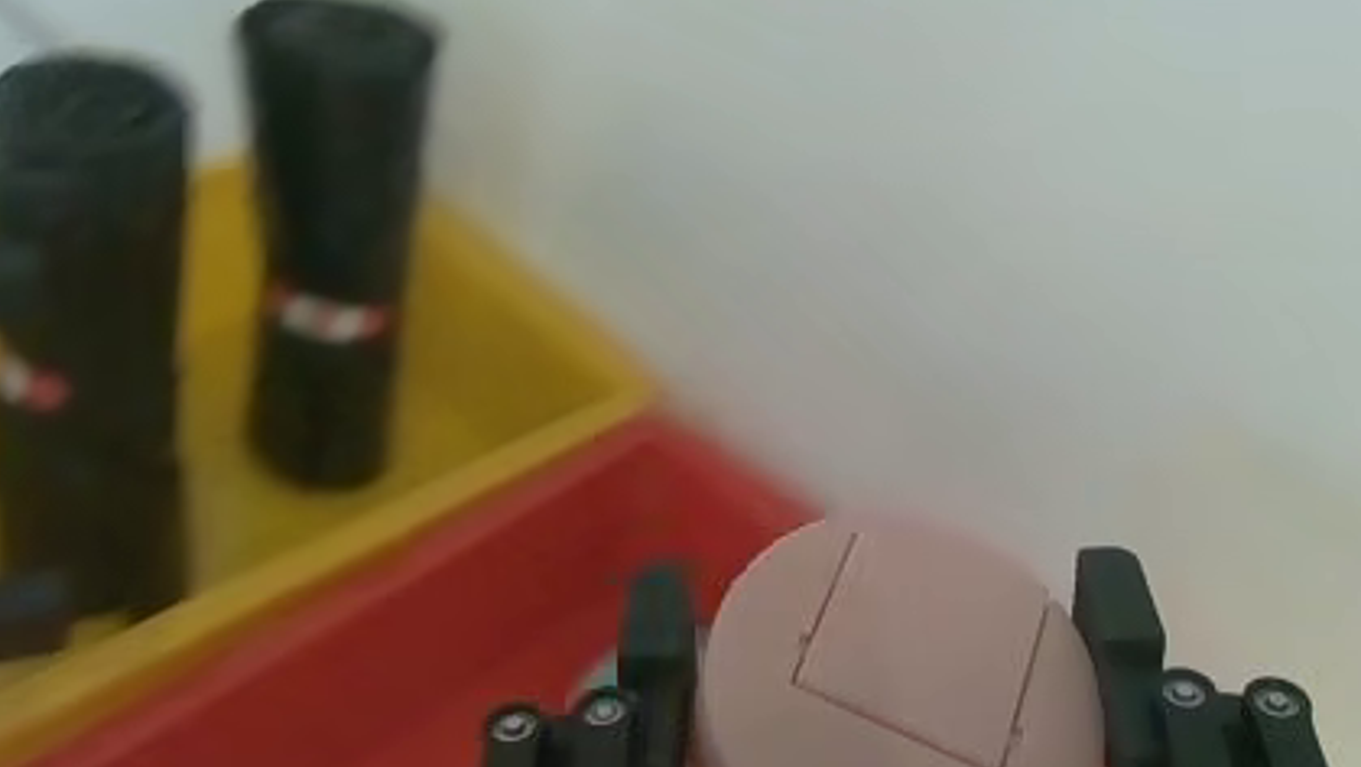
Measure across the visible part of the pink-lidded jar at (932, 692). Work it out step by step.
Actual span: about 4.4 cm
Edges: (696, 720), (1093, 674)
Span in pixels = sqrt((1093 - 696)^2 + (720 - 674)^2) = 400 px
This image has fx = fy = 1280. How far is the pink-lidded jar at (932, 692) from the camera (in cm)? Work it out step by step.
Depth = focal length * actual span / span in pixels = 1280 * 4.4 / 400 = 14.1 cm
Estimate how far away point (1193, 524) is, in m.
0.331
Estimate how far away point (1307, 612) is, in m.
0.321
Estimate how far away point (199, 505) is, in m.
0.393
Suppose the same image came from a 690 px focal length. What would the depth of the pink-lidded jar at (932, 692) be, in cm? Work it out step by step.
Depth = focal length * actual span / span in pixels = 690 * 4.4 / 400 = 7.6 cm
